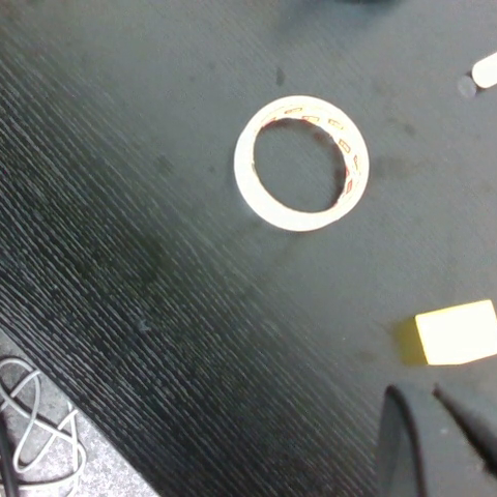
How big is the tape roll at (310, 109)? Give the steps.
Physical size ≈ 9.6 cm
Edge pixels: (270, 103), (330, 223)
Size in the image = √((330 − 270)² + (223 − 103)²) = 134 px
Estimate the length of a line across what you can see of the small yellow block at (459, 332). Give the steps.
Physical size ≈ 3.9 cm
Edge pixels: (454, 306), (466, 362)
Size in the image = √((466 − 454)² + (362 − 306)²) = 57 px
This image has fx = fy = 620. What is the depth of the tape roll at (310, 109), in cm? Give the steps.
Distance from the camera = focal length × physical size / size in the image = 620 × 9.6 / 134 = 44.4 cm
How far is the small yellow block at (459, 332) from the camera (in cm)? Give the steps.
Distance from the camera = focal length × physical size / size in the image = 620 × 3.9 / 57 = 42.4 cm
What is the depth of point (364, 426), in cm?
44.6
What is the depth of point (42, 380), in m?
1.15
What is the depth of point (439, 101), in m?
0.51
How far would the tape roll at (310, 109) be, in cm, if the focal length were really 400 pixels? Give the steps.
Distance from the camera = focal length × physical size / size in the image = 400 × 9.6 / 134 = 28.7 cm
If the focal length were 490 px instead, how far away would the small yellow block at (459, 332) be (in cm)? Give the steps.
Distance from the camera = focal length × physical size / size in the image = 490 × 3.9 / 57 = 33.5 cm
